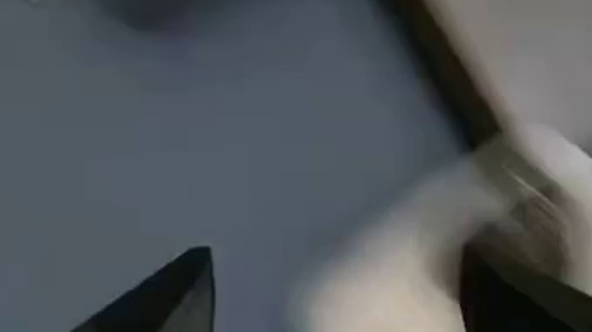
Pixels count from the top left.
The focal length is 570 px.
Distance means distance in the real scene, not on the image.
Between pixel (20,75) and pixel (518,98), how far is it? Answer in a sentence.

I get 0.272 m.

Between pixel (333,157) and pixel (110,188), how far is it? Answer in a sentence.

I get 0.116 m.

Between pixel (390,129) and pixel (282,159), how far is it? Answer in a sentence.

I get 0.064 m.

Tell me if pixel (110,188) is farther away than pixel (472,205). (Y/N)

N

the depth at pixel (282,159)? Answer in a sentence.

It's roughly 0.301 m from the lens.

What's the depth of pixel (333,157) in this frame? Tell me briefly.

Close to 0.308 m.

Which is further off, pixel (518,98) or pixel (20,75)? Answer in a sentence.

Pixel (518,98) is further away.

